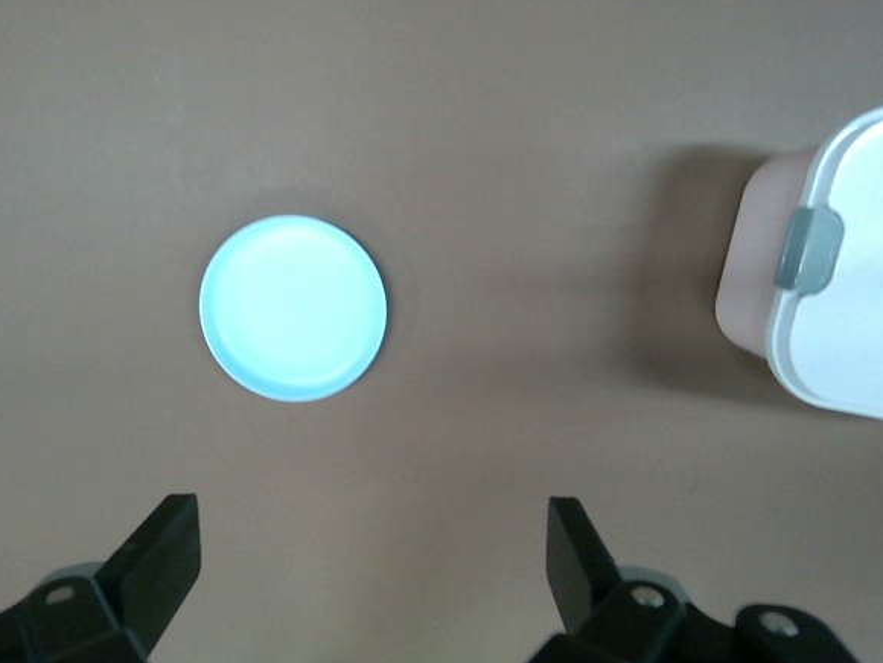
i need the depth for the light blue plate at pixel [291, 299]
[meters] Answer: 0.599 m
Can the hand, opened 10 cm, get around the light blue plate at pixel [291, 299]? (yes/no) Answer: No
